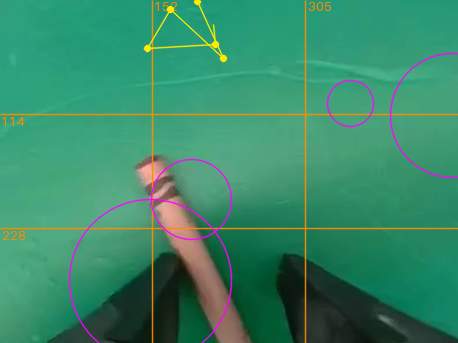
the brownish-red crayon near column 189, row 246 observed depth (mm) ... 105
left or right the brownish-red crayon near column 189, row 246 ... left
